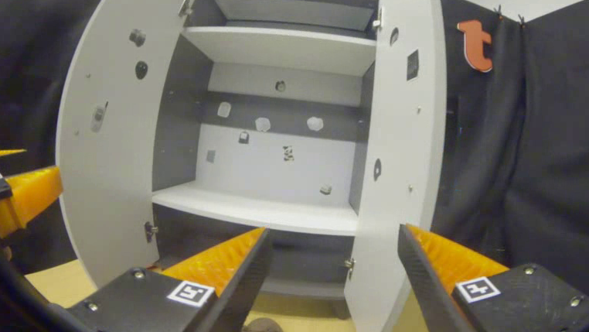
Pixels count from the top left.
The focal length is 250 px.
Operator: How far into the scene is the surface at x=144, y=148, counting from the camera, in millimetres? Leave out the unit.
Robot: 480
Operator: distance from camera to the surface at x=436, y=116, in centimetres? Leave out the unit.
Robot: 21.5
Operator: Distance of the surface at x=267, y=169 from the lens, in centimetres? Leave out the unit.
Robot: 79.8
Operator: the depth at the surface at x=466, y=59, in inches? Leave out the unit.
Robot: 28.9
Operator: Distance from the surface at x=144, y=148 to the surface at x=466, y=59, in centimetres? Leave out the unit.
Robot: 113.5
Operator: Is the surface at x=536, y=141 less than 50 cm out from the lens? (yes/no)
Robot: no
